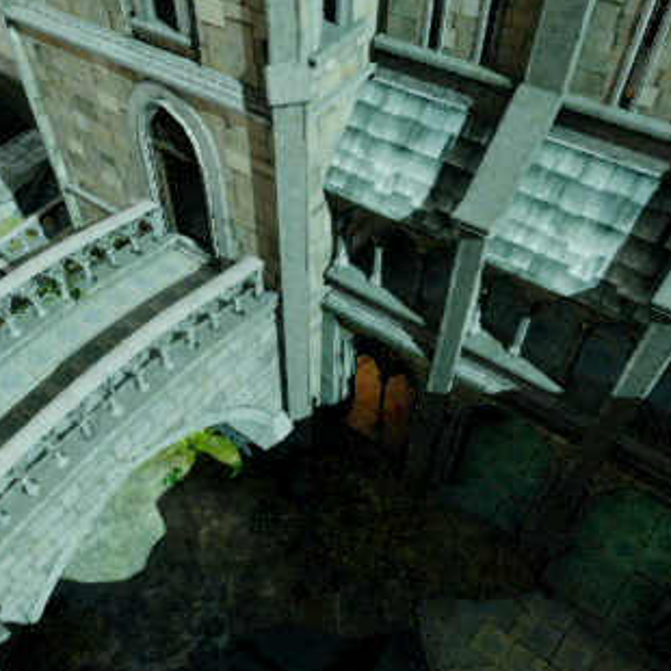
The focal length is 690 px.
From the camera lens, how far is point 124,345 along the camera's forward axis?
11711 millimetres

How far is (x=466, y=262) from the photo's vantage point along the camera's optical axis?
12716mm

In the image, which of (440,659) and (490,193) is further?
(440,659)

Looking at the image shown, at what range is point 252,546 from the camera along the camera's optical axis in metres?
17.9

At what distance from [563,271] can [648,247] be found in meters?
1.22

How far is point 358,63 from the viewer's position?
12.8 metres

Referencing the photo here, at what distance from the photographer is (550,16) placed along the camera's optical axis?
10590 mm

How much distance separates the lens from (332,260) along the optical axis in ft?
51.7

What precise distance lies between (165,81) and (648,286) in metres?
8.72

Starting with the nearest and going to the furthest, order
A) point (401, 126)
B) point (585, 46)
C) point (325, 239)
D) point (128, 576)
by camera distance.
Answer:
point (585, 46) → point (401, 126) → point (325, 239) → point (128, 576)

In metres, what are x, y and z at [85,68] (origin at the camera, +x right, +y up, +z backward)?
(-5.17, 5.48, -13.79)

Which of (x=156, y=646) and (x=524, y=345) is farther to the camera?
(x=156, y=646)

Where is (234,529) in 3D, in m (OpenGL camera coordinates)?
(-2.75, -5.18, -18.12)

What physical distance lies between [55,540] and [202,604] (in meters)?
6.00

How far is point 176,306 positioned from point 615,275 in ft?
24.0

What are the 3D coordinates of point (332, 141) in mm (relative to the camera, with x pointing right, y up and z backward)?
(-143, 3626, -13280)

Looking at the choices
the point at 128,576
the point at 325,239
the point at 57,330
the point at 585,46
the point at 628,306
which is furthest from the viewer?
the point at 128,576

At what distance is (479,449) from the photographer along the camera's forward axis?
65.0ft

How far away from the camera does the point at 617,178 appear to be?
11533mm

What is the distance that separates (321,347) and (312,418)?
285cm

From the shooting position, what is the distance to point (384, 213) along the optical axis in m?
13.2

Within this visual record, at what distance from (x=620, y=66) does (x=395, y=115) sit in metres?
3.73

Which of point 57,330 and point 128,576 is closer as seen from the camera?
point 57,330
